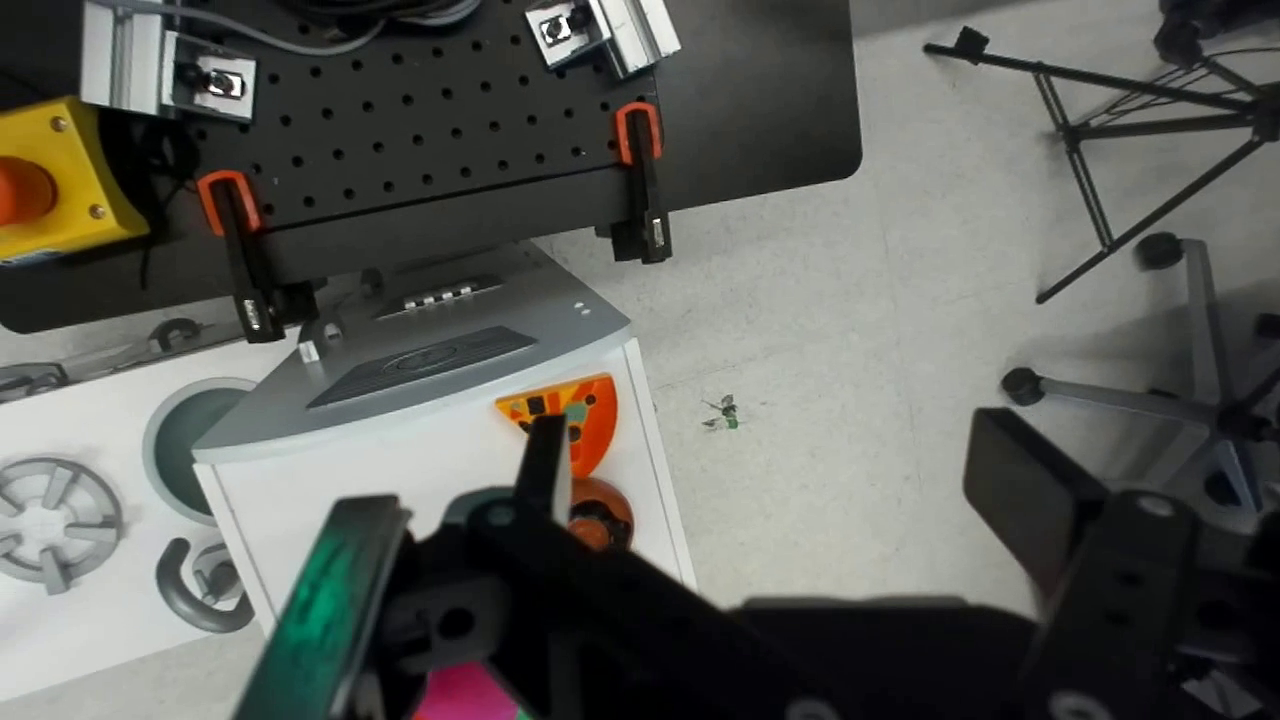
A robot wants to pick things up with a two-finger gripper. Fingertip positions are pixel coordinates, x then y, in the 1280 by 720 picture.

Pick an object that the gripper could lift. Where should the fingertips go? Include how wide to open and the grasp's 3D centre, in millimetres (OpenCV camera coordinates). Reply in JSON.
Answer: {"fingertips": [[218, 261], [285, 250]], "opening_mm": 41, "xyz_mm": [-246, -66, 468]}

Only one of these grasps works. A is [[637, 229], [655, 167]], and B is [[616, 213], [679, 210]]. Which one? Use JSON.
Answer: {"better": "B", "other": "too_narrow"}

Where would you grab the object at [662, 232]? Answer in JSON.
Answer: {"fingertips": [[618, 188], [668, 185]]}

